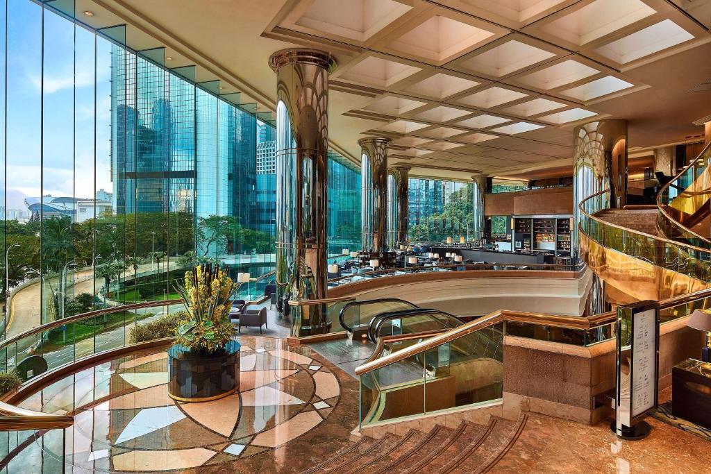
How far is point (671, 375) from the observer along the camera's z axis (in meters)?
3.85

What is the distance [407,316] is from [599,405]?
4.27m

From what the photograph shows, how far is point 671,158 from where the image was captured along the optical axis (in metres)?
16.4

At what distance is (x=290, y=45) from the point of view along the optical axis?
23.8 feet

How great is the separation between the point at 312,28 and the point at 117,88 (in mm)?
3606

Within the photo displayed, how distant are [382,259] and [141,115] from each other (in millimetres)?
9640

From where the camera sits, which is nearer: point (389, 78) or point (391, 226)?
point (389, 78)

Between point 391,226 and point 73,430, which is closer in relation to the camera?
point 73,430

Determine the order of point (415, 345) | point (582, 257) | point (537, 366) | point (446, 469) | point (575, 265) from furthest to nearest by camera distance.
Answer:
point (575, 265), point (582, 257), point (415, 345), point (537, 366), point (446, 469)

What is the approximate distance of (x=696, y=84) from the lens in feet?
29.1

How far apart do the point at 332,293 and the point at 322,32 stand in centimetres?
582

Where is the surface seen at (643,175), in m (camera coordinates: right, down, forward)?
(15.32, -3.24, 22.67)

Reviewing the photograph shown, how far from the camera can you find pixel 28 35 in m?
5.83

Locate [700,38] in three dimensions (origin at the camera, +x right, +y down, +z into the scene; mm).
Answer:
(5477, -3155, 6785)

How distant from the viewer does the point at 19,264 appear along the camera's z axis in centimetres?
563

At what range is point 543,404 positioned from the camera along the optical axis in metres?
3.43

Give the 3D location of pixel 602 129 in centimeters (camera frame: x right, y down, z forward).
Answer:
(701, -306, 1213)

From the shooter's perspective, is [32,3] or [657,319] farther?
[32,3]

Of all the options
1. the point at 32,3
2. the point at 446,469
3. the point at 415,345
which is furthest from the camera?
the point at 32,3

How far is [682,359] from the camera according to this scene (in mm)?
3893

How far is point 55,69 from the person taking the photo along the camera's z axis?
6238 mm

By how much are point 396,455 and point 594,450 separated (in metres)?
1.53

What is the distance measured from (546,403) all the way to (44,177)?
6.86 m
